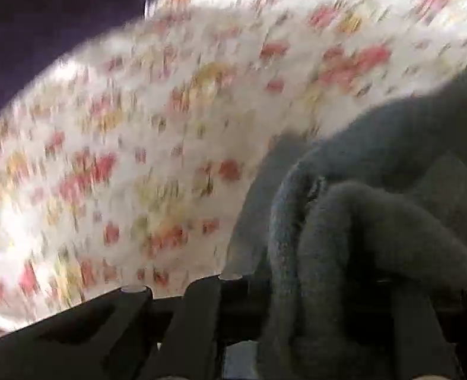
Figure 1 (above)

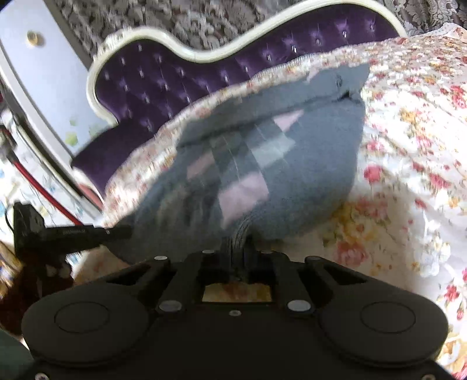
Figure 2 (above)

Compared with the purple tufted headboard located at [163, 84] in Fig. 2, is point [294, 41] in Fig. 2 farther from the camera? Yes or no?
no
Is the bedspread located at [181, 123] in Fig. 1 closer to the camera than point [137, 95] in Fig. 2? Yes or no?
yes
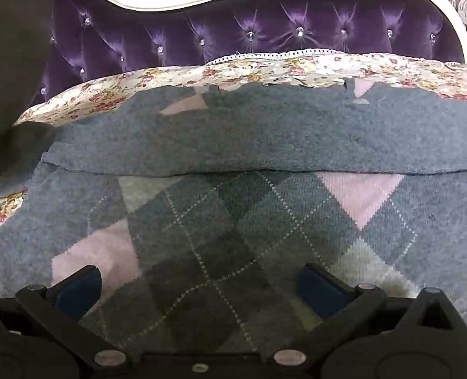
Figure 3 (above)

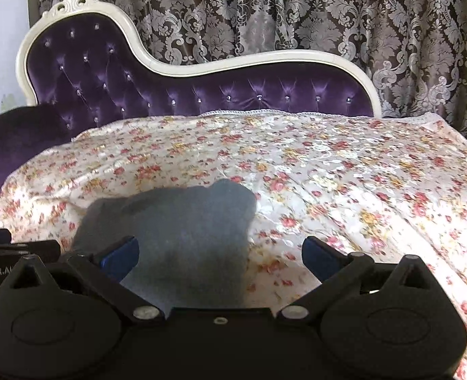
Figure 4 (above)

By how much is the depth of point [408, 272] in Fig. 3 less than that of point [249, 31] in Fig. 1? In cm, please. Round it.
25
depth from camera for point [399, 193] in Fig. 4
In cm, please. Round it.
36
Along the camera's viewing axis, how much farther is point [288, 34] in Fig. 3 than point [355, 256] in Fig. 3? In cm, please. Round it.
38
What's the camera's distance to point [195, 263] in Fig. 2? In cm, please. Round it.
9
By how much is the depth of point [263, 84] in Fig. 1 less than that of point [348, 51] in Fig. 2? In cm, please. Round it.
14
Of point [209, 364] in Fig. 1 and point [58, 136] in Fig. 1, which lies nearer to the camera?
point [209, 364] in Fig. 1
